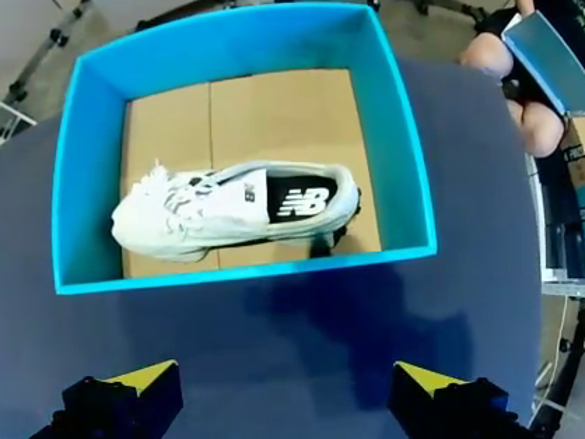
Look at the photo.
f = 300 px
Input: So is the surface at (x=402, y=162) further from the camera than 70 centimeters, would you say?
Output: no
Input: Distance, the surface at (x=300, y=343) to the surface at (x=212, y=165)? Round it. Use a full sentence.
Output: The segment joining the surface at (x=300, y=343) and the surface at (x=212, y=165) has a length of 26 centimeters.
Input: I want to know how far the surface at (x=416, y=291) is from the camera. Round it. Use a full sentence.
Output: In camera coordinates, the surface at (x=416, y=291) has a depth of 37 centimeters.
Input: how far is it the surface at (x=123, y=350) to the surface at (x=266, y=378)
Round it. Use a full sentence.
Output: The surface at (x=266, y=378) lies at a distance from the surface at (x=123, y=350) of about 21 centimeters.
Input: Is the surface at (x=349, y=241) less than 60 centimeters from the camera?
Output: yes
